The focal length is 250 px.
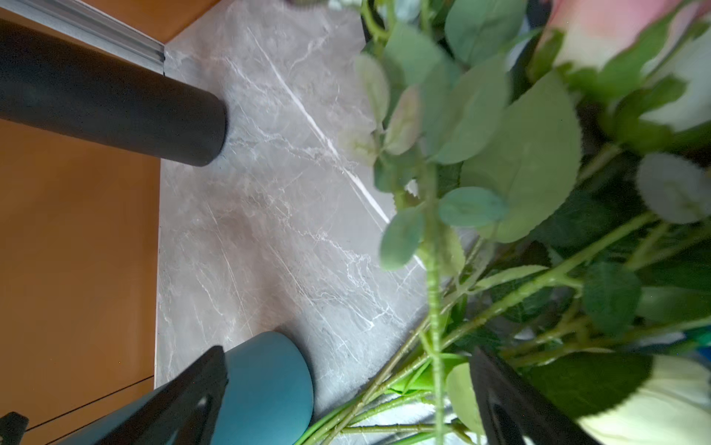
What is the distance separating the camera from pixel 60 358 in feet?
1.392

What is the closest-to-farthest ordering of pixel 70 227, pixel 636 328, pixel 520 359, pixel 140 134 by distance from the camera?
pixel 636 328, pixel 520 359, pixel 140 134, pixel 70 227

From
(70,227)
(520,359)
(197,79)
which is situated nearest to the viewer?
(520,359)

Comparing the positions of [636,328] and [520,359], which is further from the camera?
[520,359]

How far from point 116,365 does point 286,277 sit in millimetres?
483

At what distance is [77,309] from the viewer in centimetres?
43.9

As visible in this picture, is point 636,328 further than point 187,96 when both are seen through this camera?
No

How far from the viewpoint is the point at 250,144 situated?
0.311m

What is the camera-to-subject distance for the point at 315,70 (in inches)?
10.05

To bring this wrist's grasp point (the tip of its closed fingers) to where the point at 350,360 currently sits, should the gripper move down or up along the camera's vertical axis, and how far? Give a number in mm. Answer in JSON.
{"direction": "down", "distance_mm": 70}

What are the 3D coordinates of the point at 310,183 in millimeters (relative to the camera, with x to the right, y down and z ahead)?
(-37, -32, 256)

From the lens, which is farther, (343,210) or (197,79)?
(197,79)

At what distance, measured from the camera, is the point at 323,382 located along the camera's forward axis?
0.242 m

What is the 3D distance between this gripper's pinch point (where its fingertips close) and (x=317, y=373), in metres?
0.180

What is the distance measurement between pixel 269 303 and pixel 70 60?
278 millimetres

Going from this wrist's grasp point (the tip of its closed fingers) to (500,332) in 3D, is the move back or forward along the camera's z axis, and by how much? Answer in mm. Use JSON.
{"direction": "forward", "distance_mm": 62}

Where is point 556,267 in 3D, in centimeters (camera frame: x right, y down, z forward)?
(10.1, 2.3, 12.0)

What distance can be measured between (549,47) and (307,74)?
0.218m

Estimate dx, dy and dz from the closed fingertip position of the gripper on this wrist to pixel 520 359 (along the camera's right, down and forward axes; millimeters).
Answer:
(90, 19, 35)

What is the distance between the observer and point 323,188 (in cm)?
24.7

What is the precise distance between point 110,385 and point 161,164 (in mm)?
408

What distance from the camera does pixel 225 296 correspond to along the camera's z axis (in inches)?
13.15

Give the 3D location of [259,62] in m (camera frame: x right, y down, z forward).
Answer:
(-0.108, -0.176, 0.306)

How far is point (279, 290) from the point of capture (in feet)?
0.911

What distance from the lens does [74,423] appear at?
435 mm

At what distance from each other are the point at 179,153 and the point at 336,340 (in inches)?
11.26

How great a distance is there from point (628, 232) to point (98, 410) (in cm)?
75.6
